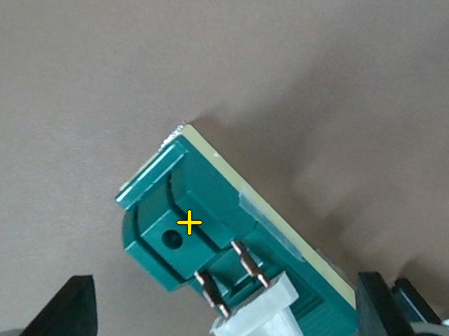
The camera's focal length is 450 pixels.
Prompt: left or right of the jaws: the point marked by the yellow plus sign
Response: Left.

